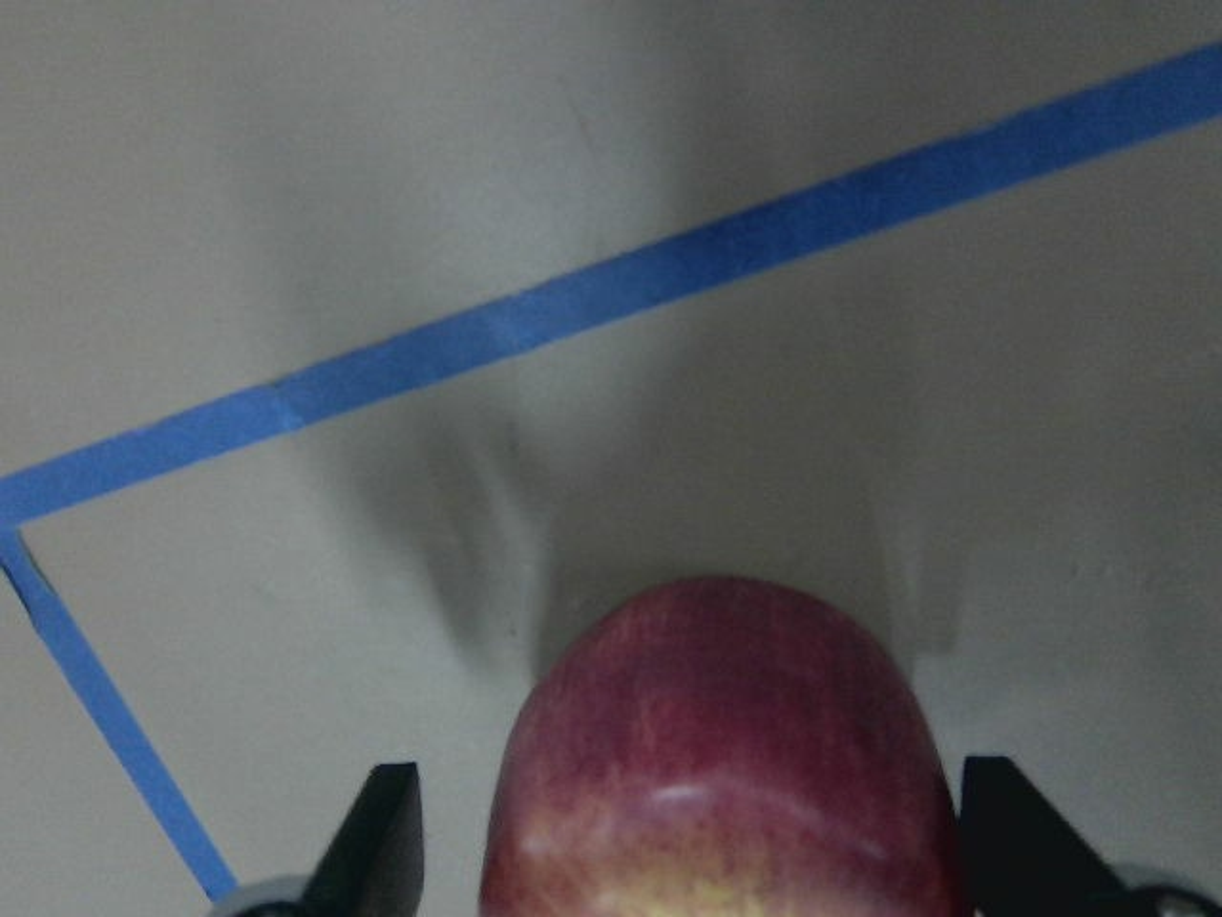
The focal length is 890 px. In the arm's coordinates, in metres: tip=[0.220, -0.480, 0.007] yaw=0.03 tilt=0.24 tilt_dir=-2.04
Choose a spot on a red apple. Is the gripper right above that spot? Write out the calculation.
Red apple: pixel (722, 755)
Going straight down, the gripper lands at: (688, 732)
Error right in the picture ≈ 0.007 m
Error up in the picture ≈ 0.025 m, ignoring height (the point only appears below the landing spot because of the viewpoint)
Picture right, in the arm's axes = (cos(yaw), sin(yaw)) = (cos(0.03), sin(0.03)) = (1.000, 0.030)
Picture up, in the arm's axes = (-sin(yaw), cos(yaw)) = (-0.030, 1.000)
Move = error right * picture right + error up * picture up = 0.007 * (1.000, 0.030) + 0.025 * (-0.030, 1.000) = (0.006, 0.025) m
Target = tip + move = (0.220, -0.480) + (0.006, 0.025) = (0.226, -0.455) m
Distance to move = sqrt(0.006^2 + 0.025^2) = 0.026 m
Lined up (within 0.02 m)? 0.026 >= 0.02, so no
